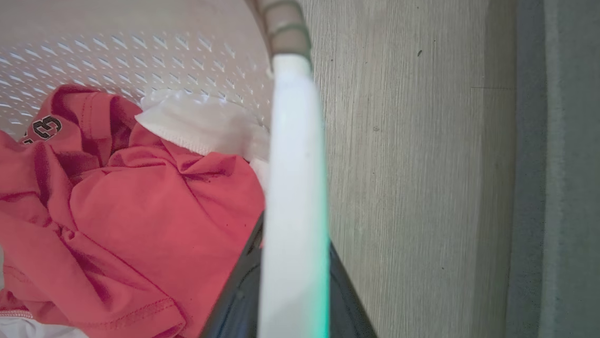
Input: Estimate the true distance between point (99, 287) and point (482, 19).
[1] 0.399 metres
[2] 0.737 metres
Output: 1
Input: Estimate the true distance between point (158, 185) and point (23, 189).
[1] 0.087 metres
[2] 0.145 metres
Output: 1
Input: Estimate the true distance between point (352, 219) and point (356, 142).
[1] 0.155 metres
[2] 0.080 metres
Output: 2
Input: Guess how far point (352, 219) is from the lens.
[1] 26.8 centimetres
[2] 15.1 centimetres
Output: 1
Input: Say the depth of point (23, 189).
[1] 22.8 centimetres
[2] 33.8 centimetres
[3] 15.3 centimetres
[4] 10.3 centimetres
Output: 3
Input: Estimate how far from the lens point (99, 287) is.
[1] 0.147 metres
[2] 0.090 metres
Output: 1
